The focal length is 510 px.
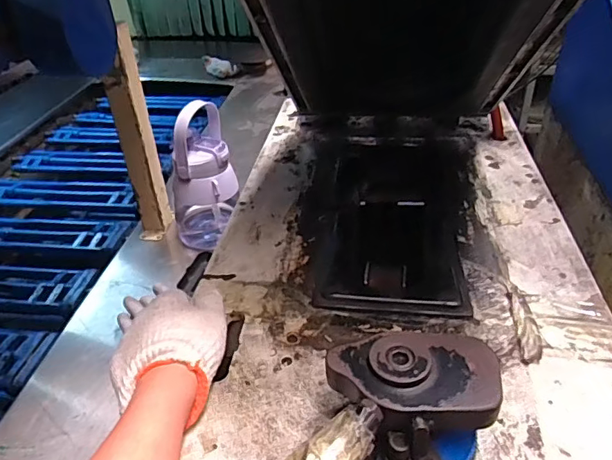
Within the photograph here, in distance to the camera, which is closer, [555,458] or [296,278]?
[555,458]

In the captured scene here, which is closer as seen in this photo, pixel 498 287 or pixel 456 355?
pixel 456 355

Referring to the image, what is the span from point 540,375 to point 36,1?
0.593 m

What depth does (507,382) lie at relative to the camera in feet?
1.344

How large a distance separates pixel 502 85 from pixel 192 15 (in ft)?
5.493

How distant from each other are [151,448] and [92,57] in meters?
0.458

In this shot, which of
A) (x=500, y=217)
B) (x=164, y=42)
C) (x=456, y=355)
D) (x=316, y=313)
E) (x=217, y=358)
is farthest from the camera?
(x=164, y=42)

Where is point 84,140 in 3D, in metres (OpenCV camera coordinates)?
(-0.580, -0.235, 1.327)

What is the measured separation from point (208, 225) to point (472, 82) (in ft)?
1.570

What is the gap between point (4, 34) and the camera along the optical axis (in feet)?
1.762

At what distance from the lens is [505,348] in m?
0.436

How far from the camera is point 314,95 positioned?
696 millimetres

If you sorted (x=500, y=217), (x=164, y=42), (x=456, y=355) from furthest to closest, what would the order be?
1. (x=164, y=42)
2. (x=500, y=217)
3. (x=456, y=355)

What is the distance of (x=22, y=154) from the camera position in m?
1.203

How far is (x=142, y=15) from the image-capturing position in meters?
1.999

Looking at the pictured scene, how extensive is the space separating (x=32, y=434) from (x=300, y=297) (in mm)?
344

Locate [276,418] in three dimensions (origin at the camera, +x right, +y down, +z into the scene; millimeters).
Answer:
(-23, 144, 389)

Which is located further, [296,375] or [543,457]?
[296,375]

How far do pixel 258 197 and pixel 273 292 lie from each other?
193mm

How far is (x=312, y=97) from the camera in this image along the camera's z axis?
699 mm

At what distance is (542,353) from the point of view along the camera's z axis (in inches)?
17.03

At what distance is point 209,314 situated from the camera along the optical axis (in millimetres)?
436

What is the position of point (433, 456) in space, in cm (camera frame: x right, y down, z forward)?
(8.5, 15.2, 34.0)
